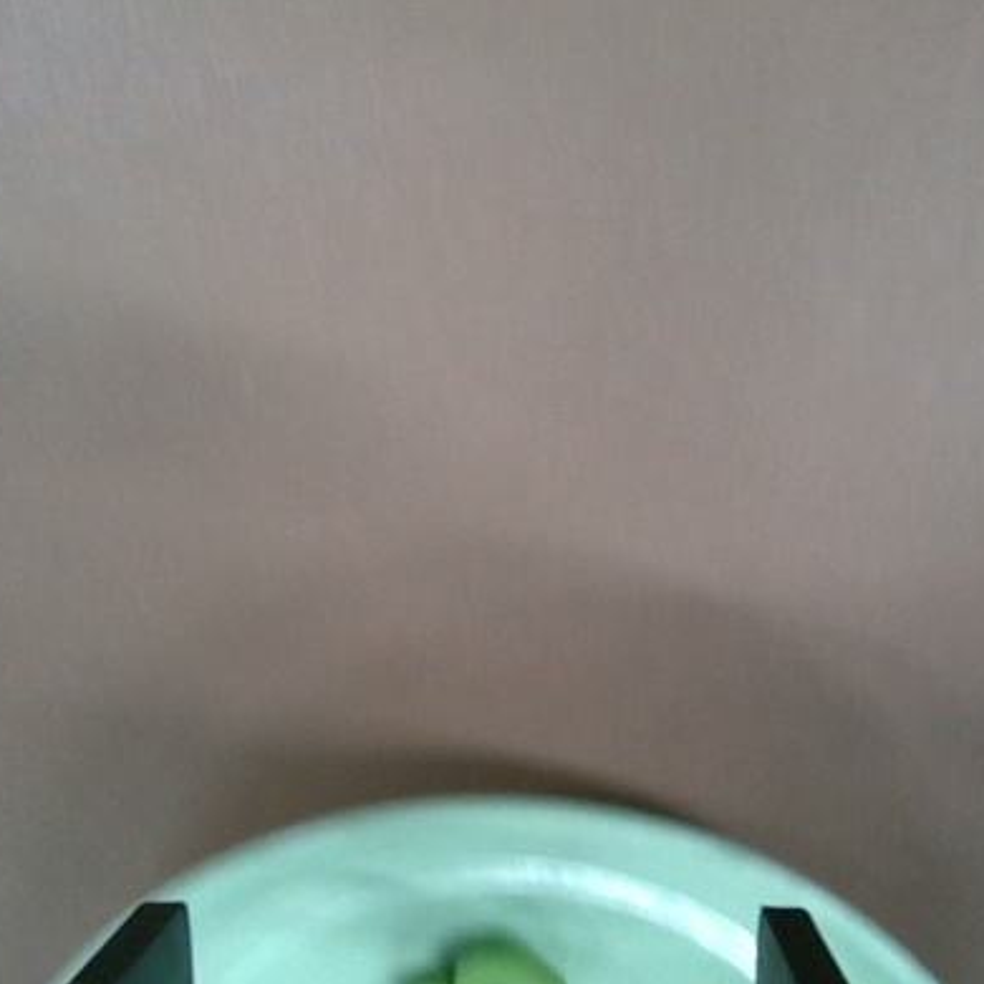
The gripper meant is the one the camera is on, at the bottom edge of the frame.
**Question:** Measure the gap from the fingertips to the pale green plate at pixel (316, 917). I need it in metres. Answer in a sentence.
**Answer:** The pale green plate at pixel (316, 917) sits 0.036 metres from the gripper's fingertips.

